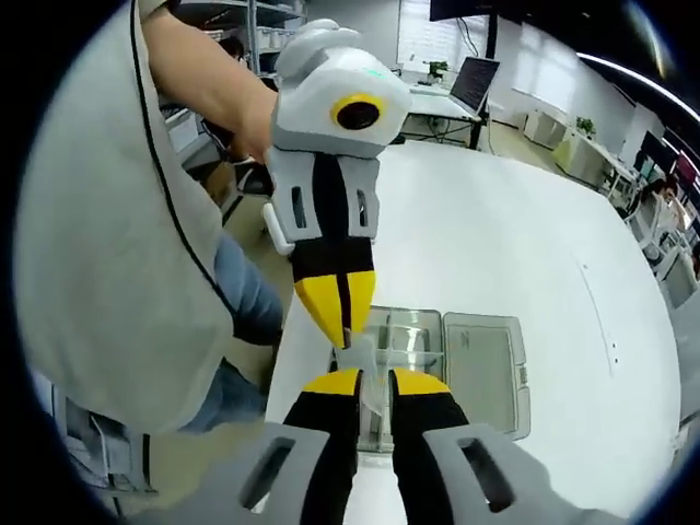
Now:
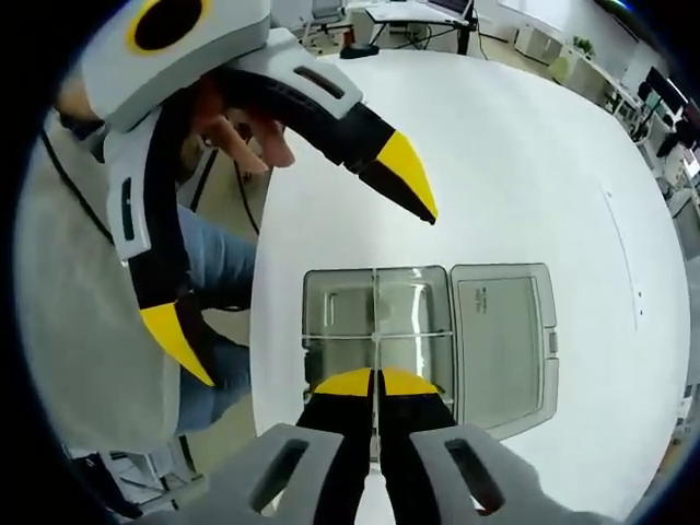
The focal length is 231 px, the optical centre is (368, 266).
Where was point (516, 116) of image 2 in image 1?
[509, 205]
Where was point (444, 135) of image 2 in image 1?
[448, 221]
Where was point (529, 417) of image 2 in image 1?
[507, 434]
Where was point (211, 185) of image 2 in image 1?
[229, 228]
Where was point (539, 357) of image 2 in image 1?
[513, 387]
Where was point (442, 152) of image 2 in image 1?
[445, 235]
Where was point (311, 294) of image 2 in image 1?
hidden
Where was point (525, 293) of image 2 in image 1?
[500, 339]
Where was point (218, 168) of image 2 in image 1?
[238, 215]
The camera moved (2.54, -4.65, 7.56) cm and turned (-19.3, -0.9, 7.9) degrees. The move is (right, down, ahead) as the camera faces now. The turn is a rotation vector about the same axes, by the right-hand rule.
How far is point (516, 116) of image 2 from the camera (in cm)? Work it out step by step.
In image 1: (509, 205)
Lens distortion: too large to triangulate
Depth by eye ~ 30.5 cm
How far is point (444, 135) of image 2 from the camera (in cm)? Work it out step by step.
In image 1: (448, 221)
Lens distortion: too large to triangulate
Depth by eye ~ 28.6 cm
